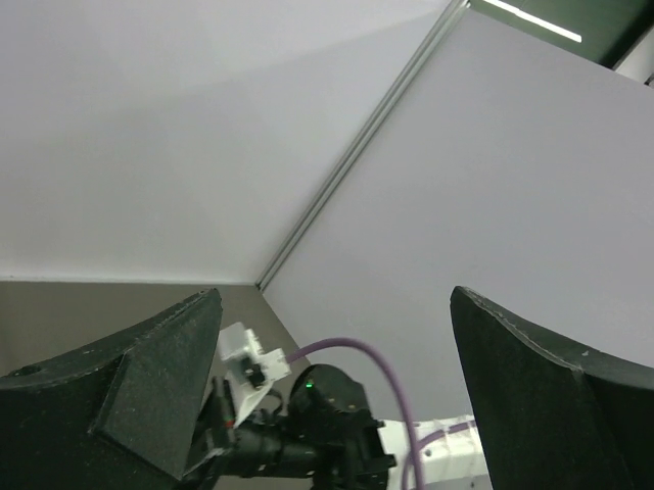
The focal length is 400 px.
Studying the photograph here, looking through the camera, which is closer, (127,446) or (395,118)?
(127,446)

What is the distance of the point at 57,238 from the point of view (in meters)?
0.748

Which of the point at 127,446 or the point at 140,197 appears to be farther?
the point at 140,197

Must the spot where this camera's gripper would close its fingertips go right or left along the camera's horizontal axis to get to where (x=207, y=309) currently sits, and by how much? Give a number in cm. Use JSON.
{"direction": "left", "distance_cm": 4.3}

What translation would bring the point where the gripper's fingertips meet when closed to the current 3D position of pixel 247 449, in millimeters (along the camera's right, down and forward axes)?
(-77, 165, 208)

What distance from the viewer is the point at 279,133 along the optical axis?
3.008ft

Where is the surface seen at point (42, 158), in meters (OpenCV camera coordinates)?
(-0.474, -0.142, 0.645)

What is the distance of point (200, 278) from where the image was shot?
3.522 feet

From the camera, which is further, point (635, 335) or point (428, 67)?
point (428, 67)

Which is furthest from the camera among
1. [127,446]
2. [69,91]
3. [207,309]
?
[69,91]

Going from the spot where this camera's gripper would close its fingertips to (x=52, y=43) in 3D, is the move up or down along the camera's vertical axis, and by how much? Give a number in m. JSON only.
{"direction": "up", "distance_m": 0.306}

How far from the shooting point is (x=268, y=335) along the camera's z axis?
1055 mm

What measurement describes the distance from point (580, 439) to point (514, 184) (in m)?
0.870

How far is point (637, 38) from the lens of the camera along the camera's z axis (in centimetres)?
214.0

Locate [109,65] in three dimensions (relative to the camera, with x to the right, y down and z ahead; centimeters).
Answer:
(-34.9, -28.2, 61.9)

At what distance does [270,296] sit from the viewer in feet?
4.099

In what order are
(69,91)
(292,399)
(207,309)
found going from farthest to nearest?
(69,91) → (292,399) → (207,309)

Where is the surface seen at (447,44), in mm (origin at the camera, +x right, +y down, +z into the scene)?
(282, -495, 972)

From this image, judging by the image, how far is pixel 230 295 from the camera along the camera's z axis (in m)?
1.100

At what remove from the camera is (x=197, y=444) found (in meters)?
0.316

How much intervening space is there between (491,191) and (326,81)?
1.457 ft

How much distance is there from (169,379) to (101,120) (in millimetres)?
700

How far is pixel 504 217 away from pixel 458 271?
15.3 centimetres

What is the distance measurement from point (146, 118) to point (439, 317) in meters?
0.734

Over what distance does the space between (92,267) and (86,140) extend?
0.973ft

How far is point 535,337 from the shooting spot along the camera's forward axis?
0.307 feet

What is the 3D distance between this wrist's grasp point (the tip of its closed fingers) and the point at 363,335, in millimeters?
921
